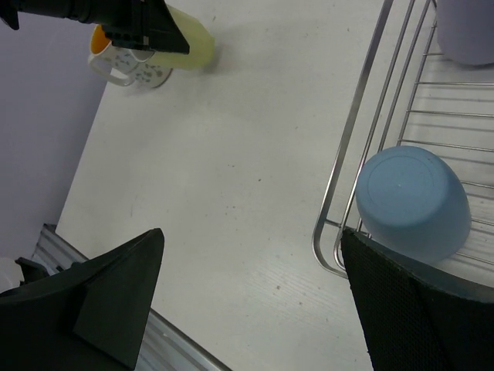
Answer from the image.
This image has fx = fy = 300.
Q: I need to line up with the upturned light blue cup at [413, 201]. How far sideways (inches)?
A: Right by 3.7 inches.
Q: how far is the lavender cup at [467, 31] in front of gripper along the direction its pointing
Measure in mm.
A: 164 millimeters.
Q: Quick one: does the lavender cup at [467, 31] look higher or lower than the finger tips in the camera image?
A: Higher.
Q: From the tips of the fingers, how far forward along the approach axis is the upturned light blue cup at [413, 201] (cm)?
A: 2.5 centimeters.
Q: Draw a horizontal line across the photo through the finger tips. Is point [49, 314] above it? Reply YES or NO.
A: NO.
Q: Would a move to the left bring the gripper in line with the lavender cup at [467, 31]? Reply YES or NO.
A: NO.
